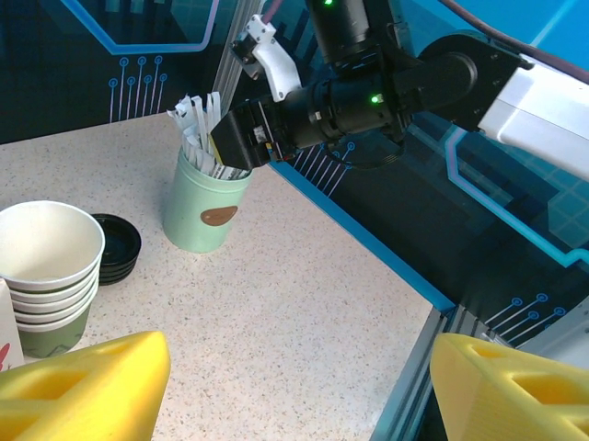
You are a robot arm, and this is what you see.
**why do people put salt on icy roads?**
Salt lowers the freezing point of water, so the ice melts.

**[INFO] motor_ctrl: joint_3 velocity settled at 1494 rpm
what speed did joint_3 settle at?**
1494 rpm

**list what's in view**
A robot arm, a green canister of wrapped sticks, stacked paper cups, small black lids or cups, a speckled counter and two yellow gripper fingers.

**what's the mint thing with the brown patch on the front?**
It's a canister holding a bunch of thin, mostly white wrapped sticks.

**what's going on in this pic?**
A black robot arm reaches over a speckled counter to a container of thin wrapped sticks, with stacked cups nearby and yellow gripper fingers in the foreground.

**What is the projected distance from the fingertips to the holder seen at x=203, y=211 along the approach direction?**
39.1 centimetres

